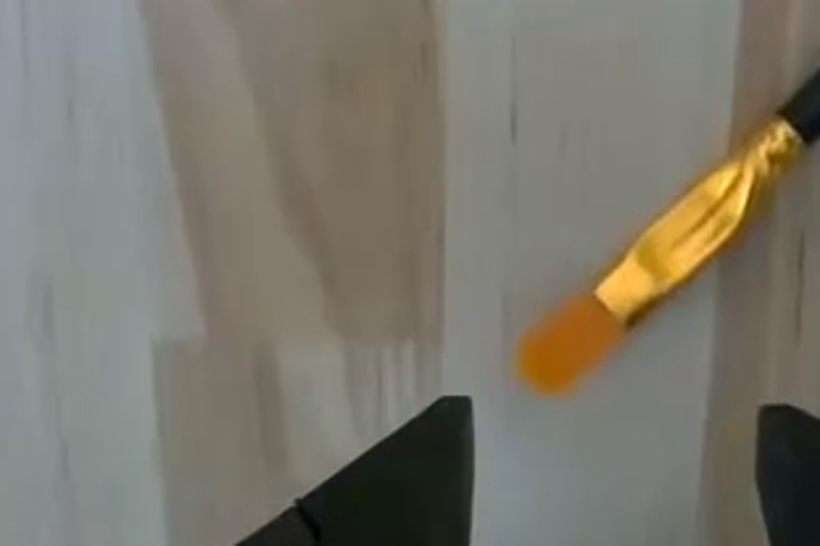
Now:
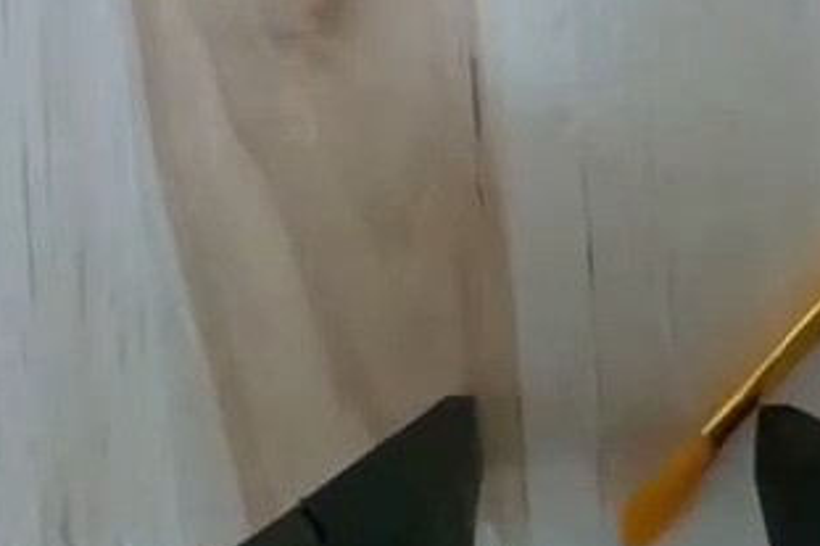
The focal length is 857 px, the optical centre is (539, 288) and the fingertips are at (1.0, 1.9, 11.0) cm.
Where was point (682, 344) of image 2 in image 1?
[584, 203]
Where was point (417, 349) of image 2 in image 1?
[359, 188]
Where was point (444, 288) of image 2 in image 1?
[386, 136]
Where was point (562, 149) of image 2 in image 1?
[497, 21]
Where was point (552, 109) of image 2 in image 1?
out of view
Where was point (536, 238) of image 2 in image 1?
[468, 103]
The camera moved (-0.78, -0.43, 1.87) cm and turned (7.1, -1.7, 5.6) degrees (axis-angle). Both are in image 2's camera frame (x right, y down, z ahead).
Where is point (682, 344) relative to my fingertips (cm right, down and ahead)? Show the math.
Same point in image 1: (584, 203)
Lens distortion: small
With the camera's turn undone = (584, 203) rotated by (-7.1, 1.7, -5.6) degrees = (606, 304)
Shift in x = 606 - 682 = -76 px
Pixels from centre = 606 - 539 = 67 px
Depth = (focal length * move right - pixels from centre * move ahead) / shift = (857 * (-0.78) - 67 * 1.87) / (-76) = (-668.46 - 125.29) / (-76) = -793.75 / (-76) = 10.4 cm
Right of the camera = (x - centre x) * depth / focal length = (682 - 539) * 10.4 / 857 = 1.7 cm
Down from the camera = (y - centre y) * depth / focal length = (344 - 288) * 10.4 / 857 = 0.7 cm
From the fingertips = (right, down, depth) - fingertips = (1.7, 0.7, 10.4) - (1.0, 1.9, 11.0) = (0.7, -1.2, -0.6) cm
Between the fingers? maybe
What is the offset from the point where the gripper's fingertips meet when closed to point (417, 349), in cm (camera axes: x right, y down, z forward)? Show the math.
Same point in image 1: (359, 188)
Lens distortion: small
With the camera's turn undone = (359, 188) rotated by (-7.1, 1.7, -5.6) degrees = (383, 311)
Shift in y = 311 - 349 = -38 px
Pixels from centre = 311 - 288 = 23 px
Depth = (focal length * move down - pixels from centre * move ahead) / shift = (857 * (-0.43) - 23 * 1.87) / (-38) = (-368.51 - 43.01) / (-38) = -411.52 / (-38) = 10.8 cm
Right of the camera = (x - centre x) * depth / focal length = (417 - 539) * 10.8 / 857 = -1.5 cm
Down from the camera = (y - centre y) * depth / focal length = (349 - 288) * 10.8 / 857 = 0.8 cm
From the fingertips = (right, down, depth) - fingertips = (-1.5, 0.8, 10.8) - (1.0, 1.9, 11.0) = (-2.5, -1.1, -0.2) cm
Between the fingers? maybe
